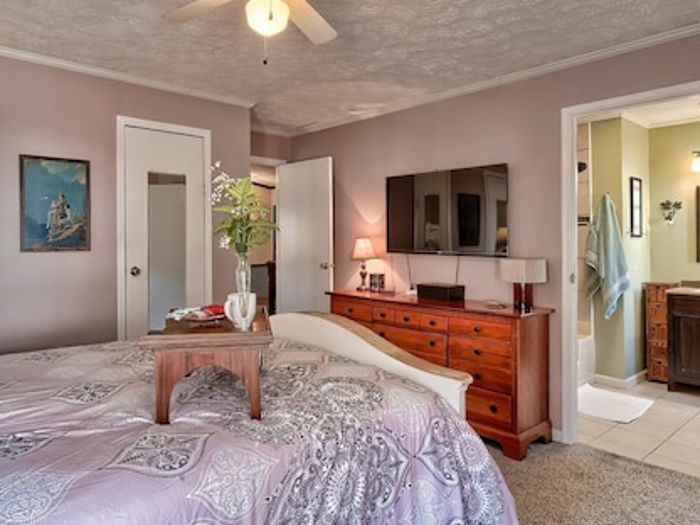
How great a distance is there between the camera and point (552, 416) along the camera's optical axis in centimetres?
352

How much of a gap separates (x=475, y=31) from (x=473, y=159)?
3.99 feet

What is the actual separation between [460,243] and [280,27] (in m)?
2.43

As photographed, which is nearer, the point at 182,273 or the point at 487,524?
the point at 487,524

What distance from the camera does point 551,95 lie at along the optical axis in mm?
3484

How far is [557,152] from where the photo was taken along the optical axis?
11.4ft

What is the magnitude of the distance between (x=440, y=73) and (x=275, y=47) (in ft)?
4.01

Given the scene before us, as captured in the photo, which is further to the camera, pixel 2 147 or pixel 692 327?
pixel 692 327

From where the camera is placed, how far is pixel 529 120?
142 inches

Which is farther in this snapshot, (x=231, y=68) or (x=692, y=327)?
(x=692, y=327)

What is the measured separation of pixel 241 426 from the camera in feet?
4.79

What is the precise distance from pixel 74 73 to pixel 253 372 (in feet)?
9.30

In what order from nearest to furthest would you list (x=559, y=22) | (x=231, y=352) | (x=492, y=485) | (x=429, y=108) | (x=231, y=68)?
(x=231, y=352)
(x=492, y=485)
(x=559, y=22)
(x=231, y=68)
(x=429, y=108)

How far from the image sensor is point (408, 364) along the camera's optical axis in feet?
6.82

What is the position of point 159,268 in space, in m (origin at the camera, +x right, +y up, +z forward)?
(-1.48, -0.04, 3.68)

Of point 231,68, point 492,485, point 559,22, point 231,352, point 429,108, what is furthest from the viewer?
point 429,108

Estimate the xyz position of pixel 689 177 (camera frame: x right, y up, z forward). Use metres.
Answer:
(3.25, 0.84, 5.10)

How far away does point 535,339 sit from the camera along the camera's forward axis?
3.40 metres

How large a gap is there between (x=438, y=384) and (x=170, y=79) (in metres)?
2.92

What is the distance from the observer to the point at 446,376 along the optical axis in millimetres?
1961

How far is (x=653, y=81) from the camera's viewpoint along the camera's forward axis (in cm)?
308

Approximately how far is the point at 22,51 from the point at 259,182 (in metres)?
4.28

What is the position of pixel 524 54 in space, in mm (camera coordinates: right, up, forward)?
(1093, 1330, 3217)
